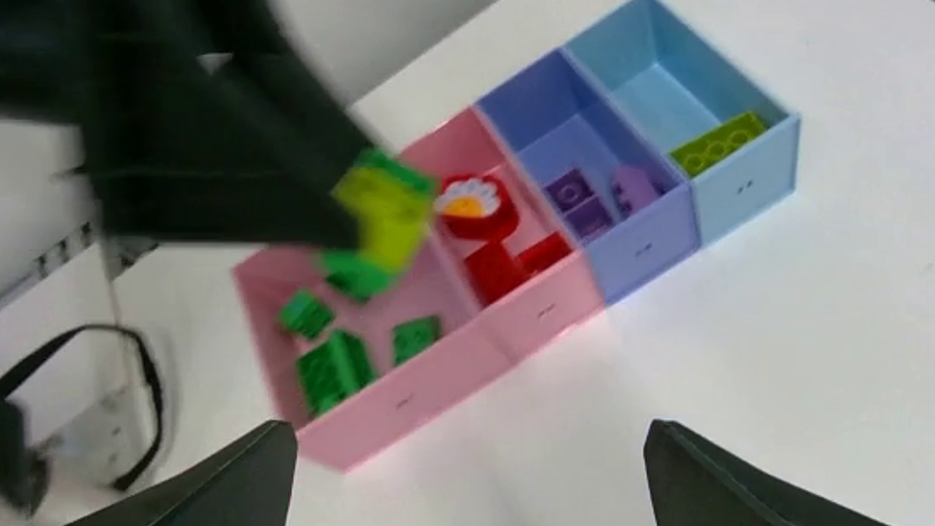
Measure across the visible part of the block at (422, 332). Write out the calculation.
Actual size ≈ 3.7 cm
Endpoints: (395, 346), (441, 323)
Size in pixels = √((441 - 395)² + (346 - 323)²) = 51 px
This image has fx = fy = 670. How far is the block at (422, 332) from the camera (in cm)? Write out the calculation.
Depth = focal length × actual size / size in pixels = 670 × 3.7 / 51 = 48.6 cm
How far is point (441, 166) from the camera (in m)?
0.515
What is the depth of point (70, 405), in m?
0.606
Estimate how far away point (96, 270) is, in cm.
68.1
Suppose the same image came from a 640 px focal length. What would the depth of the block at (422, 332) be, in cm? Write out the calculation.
Depth = focal length × actual size / size in pixels = 640 × 3.7 / 51 = 46.4 cm
